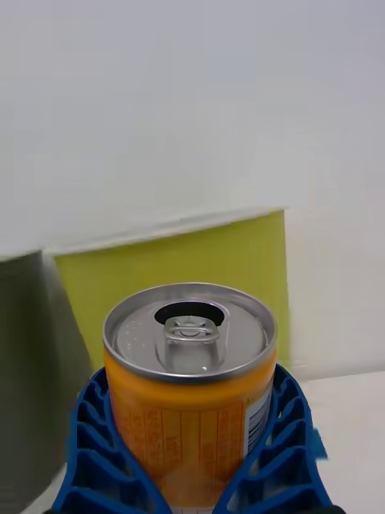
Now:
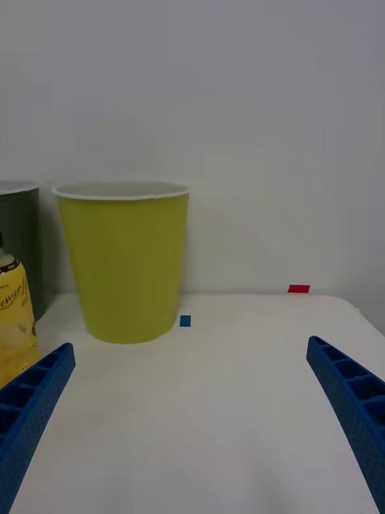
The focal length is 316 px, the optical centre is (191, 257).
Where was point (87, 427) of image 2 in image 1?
out of view
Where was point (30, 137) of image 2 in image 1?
[29, 195]
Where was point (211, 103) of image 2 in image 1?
[279, 78]
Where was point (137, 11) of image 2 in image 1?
out of view
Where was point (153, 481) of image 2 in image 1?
out of view
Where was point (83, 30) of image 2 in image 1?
[75, 28]
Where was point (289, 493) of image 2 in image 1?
out of view
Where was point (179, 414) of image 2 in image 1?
out of view
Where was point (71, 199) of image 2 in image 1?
[70, 267]
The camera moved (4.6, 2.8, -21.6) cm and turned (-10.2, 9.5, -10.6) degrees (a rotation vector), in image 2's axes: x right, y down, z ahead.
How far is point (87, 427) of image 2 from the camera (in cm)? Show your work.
Match in image 1: out of view, so can't triangulate
Depth ≈ 34.3 cm
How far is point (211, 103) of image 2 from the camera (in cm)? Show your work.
Match in image 1: (279, 78)
Lens distortion: small
Without the rotation = (279, 78) rotated by (10.2, -9.5, 10.6) degrees = (271, 22)
Parallax in y = 22 - 103 = -81 px
Pixels from centre = 22 - 257 = -235 px
Depth = (focal length * move down - pixels from centre * move ahead) / parallax = (316 * 2.8 - (-235) * (-21.6)) / (-81) = (884.8 - 5076) / (-81) = -4191.2 / (-81) = 51.7 cm
